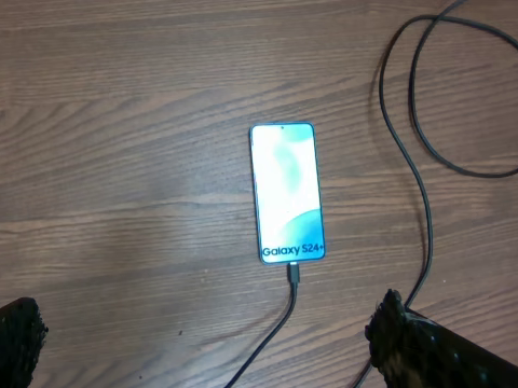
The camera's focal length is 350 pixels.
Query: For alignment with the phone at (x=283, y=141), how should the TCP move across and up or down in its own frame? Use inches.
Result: right by 3.1 and down by 2.0
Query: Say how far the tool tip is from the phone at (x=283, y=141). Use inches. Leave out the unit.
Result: 13.0
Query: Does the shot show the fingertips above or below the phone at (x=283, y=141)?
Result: below
